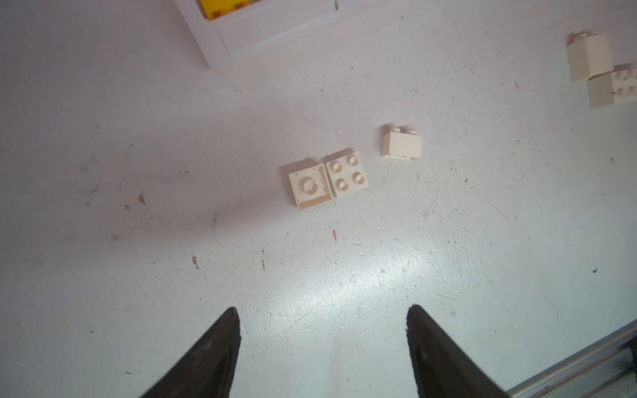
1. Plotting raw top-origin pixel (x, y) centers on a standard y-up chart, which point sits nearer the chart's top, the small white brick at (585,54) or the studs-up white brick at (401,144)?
the studs-up white brick
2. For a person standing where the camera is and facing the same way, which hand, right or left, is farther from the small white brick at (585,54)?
left
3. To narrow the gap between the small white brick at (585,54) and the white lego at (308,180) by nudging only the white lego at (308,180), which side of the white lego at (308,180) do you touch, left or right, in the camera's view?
left
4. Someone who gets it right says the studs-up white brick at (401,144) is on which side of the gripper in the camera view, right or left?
right
